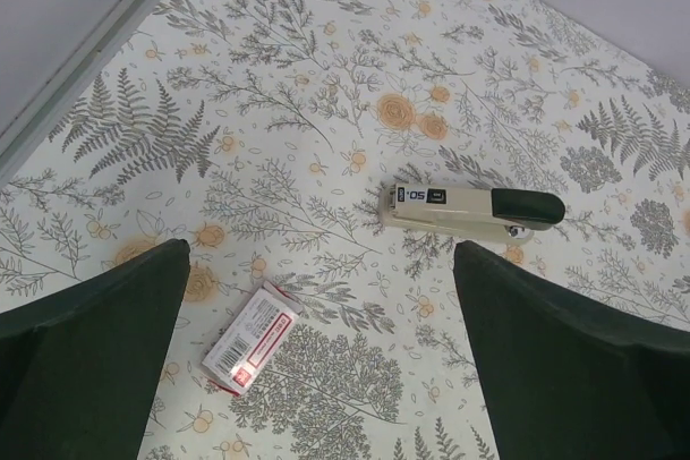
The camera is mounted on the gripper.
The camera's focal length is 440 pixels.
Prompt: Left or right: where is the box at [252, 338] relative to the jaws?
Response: left

